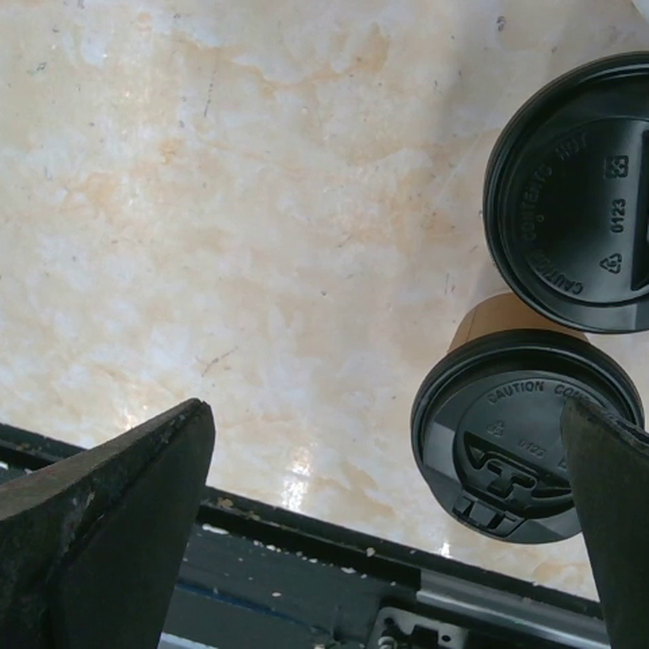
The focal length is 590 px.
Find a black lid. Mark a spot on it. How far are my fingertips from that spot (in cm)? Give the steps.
Where the fingertips would meet: at (386, 409), depth ≈ 14.9 cm
Black lid: at (630, 176), depth ≈ 17.4 cm
Forward = object depth - fingertip depth = 17.4 - 14.9 = 2.5 cm
Right of the fingertips ≈ 7.2 cm
Down from the fingertips ≈ -6.6 cm
Straight-line distance = √(forward² + right² + down²) = √(2.5² + 7.2² + (-6.6)²) = 10.1 cm
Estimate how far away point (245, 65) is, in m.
0.270
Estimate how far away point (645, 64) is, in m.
0.168
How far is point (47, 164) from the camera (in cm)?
30.3
